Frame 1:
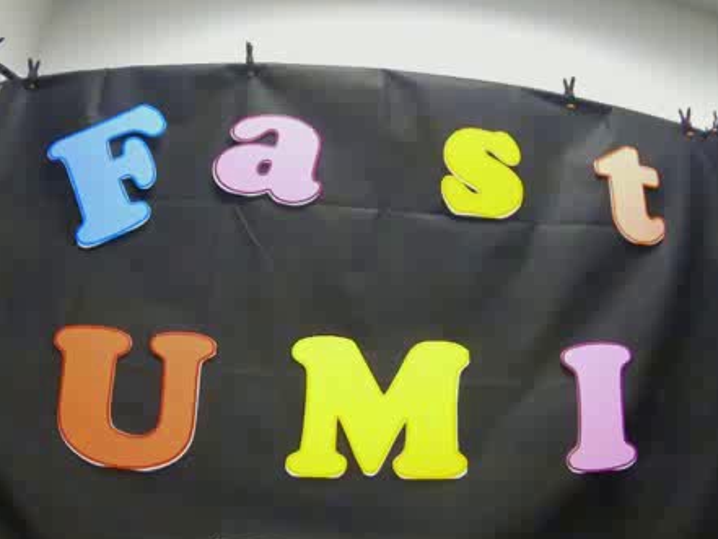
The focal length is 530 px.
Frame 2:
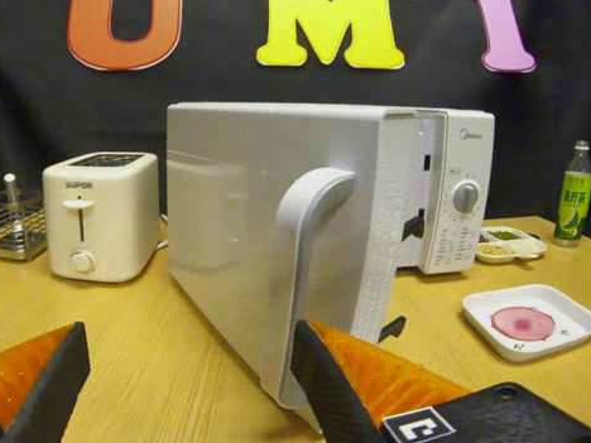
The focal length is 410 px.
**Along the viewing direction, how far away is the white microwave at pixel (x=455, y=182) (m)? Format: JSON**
{"answer_m": 0.462}

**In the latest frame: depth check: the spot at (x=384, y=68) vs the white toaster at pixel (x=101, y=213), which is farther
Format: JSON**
{"answer": "spot at (x=384, y=68)"}

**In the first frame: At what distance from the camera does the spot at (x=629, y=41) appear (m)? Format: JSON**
{"answer_m": 1.642}

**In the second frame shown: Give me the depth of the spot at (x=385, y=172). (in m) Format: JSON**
{"answer_m": 0.173}

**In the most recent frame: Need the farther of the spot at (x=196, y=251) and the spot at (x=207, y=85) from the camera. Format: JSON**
{"answer": "spot at (x=207, y=85)"}

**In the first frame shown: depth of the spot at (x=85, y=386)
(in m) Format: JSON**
{"answer_m": 0.807}

